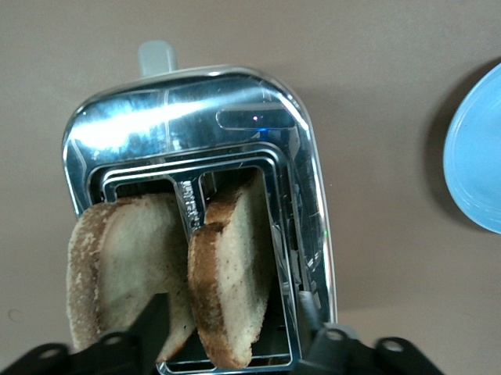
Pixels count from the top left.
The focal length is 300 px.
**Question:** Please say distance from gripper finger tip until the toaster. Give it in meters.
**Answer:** 0.100 m.

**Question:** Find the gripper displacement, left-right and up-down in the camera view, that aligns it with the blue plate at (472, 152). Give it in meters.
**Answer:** 0.244 m right and 0.089 m up to line up with the blue plate.

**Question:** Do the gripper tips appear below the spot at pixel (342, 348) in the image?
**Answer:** No.

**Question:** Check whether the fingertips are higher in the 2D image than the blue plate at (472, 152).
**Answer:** No.

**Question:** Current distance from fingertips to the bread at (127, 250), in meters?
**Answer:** 0.064 m from the fingertips.

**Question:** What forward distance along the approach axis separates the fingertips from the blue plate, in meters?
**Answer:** Close to 0.165 m.

